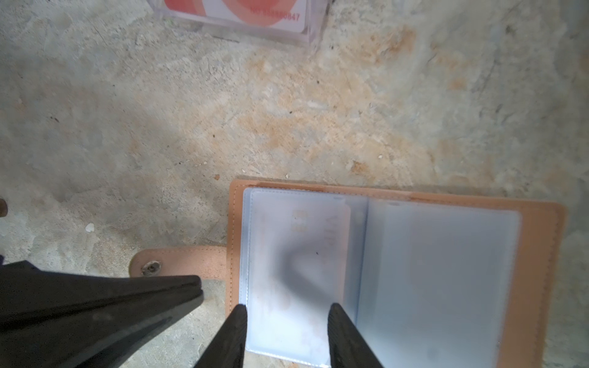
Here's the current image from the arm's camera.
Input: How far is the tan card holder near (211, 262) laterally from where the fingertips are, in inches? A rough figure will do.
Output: 2 inches to the left
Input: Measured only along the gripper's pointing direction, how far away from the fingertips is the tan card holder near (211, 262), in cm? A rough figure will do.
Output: approx. 5 centimeters
